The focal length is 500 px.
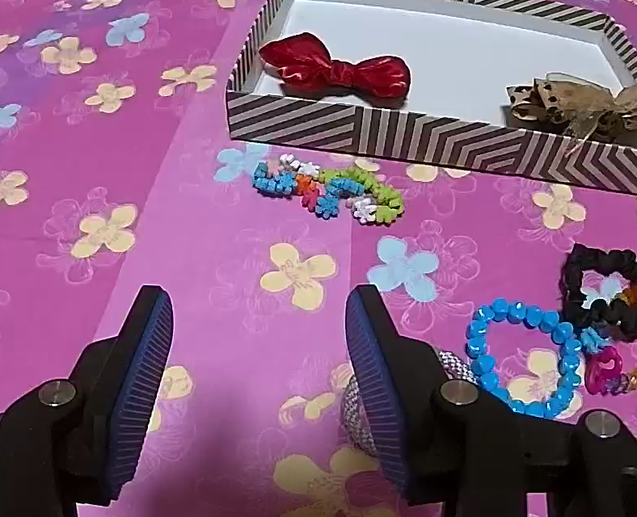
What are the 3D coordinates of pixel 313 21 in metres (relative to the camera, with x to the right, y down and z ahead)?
(-0.001, -0.209, 0.405)

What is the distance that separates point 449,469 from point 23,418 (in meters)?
0.07

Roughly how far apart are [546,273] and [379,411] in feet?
0.63

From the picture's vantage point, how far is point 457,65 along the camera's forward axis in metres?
0.37

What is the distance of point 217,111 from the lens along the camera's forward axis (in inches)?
12.70

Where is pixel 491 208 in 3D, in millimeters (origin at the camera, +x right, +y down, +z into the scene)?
(102, -27, 280)

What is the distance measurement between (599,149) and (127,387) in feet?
0.94

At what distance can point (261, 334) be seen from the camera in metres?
0.22

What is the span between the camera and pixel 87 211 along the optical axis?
0.26m

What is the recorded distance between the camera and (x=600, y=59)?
40.0cm

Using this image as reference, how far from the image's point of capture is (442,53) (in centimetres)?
38.2

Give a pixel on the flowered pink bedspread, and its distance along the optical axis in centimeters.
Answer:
[35, 243], 24.4 centimeters

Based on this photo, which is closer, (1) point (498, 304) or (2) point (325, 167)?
(1) point (498, 304)

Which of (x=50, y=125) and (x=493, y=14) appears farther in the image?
(x=493, y=14)

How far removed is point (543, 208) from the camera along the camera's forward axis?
0.922ft

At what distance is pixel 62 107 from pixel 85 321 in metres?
0.19

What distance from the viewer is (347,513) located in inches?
6.96

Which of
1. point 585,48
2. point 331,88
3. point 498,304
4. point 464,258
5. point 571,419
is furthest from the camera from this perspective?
point 585,48
